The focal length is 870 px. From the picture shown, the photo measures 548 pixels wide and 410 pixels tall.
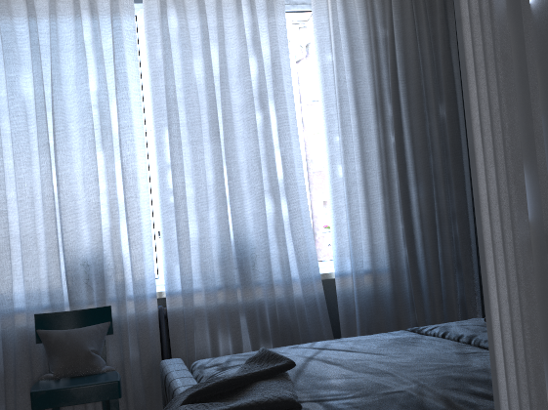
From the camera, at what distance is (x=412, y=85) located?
5348 mm

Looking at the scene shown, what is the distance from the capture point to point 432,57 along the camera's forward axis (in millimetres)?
5357

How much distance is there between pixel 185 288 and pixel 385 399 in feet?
8.18

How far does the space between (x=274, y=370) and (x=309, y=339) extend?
2.26m

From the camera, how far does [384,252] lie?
5.30m

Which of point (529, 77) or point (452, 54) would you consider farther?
point (452, 54)

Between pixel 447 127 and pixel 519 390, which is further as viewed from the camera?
pixel 447 127

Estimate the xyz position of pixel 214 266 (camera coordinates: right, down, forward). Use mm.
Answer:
(-343, 360, 5089)

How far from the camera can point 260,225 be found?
510cm

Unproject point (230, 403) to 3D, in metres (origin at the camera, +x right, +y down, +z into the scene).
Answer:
(-0.13, 0.62, 2.73)

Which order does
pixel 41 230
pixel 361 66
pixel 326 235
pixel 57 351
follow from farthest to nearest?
pixel 326 235, pixel 361 66, pixel 41 230, pixel 57 351

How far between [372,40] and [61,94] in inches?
74.0

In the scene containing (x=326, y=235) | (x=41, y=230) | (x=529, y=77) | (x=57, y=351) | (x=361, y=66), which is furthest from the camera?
(x=326, y=235)

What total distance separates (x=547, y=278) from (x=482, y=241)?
142 mm

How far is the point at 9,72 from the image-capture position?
16.0 feet

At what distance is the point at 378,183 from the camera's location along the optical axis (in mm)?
5311

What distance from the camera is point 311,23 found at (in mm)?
5706

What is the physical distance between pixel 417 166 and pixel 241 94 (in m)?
1.18

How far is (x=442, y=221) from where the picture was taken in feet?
17.6

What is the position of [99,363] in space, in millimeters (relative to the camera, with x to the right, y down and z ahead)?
(-908, 827, 4621)

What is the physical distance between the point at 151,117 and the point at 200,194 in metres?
0.53

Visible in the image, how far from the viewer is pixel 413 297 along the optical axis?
17.4ft

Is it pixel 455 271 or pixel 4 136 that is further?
pixel 455 271
